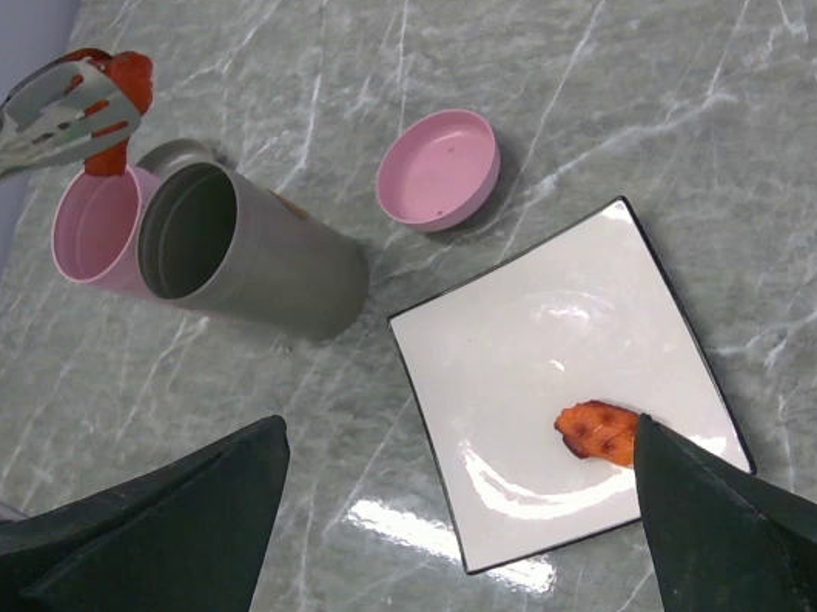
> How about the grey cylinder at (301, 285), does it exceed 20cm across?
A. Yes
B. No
B.
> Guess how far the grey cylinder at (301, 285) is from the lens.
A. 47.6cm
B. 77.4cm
A.
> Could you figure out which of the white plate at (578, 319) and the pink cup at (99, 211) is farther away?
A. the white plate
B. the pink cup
B.
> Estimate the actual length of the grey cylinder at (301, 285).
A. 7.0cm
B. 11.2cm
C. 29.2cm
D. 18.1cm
D.
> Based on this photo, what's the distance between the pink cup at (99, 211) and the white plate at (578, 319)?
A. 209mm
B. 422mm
B.
